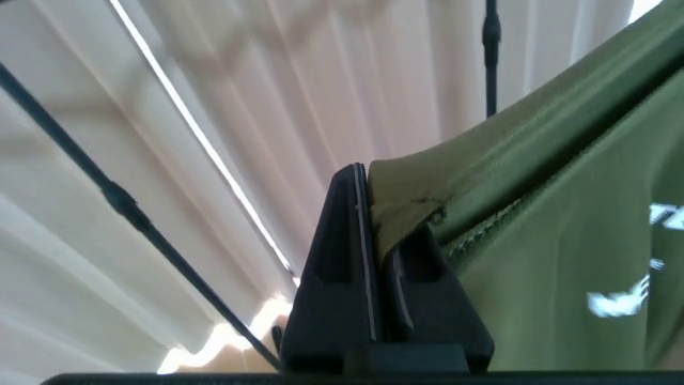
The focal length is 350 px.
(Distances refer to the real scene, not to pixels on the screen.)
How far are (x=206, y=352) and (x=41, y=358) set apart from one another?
0.47 metres

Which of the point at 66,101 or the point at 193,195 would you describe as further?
the point at 193,195

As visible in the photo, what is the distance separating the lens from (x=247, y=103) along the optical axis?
83.0cm

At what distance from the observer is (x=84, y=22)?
2.068 ft

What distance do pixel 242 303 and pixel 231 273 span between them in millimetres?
139

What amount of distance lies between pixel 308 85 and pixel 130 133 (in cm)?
41.5

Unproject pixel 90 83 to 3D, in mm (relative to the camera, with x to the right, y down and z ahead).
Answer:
(-487, -204, 700)

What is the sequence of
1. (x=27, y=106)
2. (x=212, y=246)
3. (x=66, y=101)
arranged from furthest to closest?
1. (x=212, y=246)
2. (x=66, y=101)
3. (x=27, y=106)

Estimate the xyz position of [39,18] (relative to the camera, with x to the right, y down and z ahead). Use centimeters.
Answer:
(-51.7, -29.2, 62.1)

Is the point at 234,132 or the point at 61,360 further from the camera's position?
the point at 61,360

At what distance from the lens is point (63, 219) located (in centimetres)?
79.7

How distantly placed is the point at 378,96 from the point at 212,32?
43.3cm

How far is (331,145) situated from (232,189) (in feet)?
0.96

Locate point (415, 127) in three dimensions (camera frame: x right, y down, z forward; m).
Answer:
(0.229, -0.178, 1.047)

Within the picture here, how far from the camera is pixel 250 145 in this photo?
0.89 metres

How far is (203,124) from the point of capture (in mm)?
786

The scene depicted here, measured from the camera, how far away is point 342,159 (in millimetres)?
1007

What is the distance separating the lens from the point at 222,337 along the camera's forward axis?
50.46 inches

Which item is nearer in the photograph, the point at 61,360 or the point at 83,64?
the point at 83,64

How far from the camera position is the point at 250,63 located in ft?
2.50

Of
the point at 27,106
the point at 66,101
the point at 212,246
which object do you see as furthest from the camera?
the point at 212,246

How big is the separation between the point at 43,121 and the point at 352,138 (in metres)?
0.66

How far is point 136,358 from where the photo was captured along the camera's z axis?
1161mm
